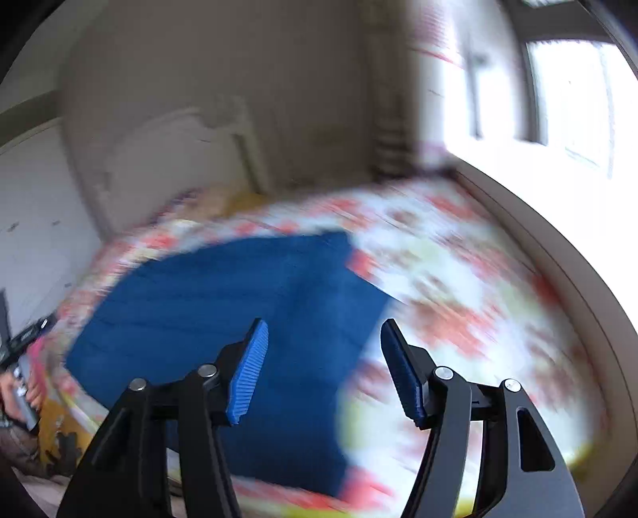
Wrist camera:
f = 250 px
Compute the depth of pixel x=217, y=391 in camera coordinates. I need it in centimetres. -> 6.8 cm.
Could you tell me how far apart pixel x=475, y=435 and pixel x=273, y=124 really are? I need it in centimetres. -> 133.5 cm.
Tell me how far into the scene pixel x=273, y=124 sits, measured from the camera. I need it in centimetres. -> 109.5 cm.
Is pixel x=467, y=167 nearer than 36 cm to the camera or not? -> No.
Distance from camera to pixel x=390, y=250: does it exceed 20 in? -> No.
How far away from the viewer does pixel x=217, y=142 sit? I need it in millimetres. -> 1144 mm.
